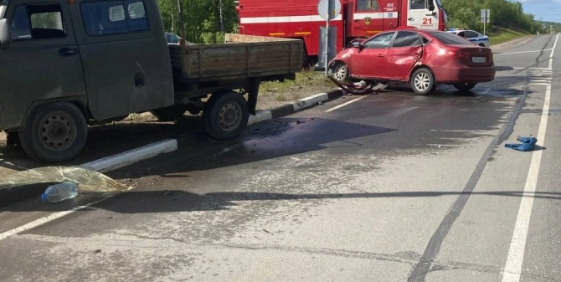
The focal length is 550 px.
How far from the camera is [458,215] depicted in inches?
203

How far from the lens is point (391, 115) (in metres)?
11.0

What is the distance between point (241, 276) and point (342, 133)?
5.60 metres

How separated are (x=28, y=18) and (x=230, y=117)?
340cm

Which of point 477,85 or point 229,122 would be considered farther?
point 477,85

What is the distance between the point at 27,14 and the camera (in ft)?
21.5

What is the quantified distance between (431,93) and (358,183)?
26.9 ft

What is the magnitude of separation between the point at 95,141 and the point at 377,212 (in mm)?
4834

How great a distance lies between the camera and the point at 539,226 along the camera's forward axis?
485 cm

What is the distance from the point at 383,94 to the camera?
14225 millimetres

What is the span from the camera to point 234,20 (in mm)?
55188

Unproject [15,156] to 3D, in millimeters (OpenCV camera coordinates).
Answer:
(-3526, 201, 7296)

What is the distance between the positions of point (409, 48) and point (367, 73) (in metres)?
1.31

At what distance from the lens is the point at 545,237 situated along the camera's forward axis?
4.61 m

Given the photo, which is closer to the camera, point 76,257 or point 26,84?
point 76,257

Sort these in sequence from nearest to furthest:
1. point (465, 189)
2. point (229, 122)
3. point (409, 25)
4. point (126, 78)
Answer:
point (465, 189) < point (126, 78) < point (229, 122) < point (409, 25)

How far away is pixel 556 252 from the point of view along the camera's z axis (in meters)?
4.31

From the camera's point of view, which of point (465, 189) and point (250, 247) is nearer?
point (250, 247)

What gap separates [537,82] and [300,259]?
14548mm

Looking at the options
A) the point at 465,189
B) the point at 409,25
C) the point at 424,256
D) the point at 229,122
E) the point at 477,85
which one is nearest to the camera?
the point at 424,256

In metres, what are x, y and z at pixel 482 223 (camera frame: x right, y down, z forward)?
(1.77, 0.72, 4.92)

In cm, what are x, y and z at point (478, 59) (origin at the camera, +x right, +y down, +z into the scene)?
(461, -189, 1300)

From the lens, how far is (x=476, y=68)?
13.0 m
